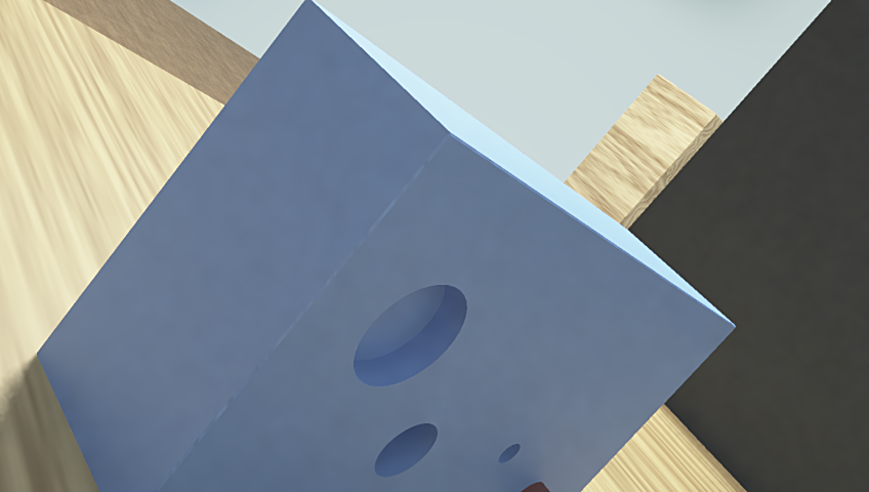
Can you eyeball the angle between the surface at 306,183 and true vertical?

0°

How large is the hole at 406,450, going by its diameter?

2 centimeters

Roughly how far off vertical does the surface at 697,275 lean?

0°

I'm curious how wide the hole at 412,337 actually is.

3 centimeters

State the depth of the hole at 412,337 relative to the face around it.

1 centimeter

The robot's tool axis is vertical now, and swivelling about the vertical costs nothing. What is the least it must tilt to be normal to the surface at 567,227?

90°

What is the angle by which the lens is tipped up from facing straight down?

79°

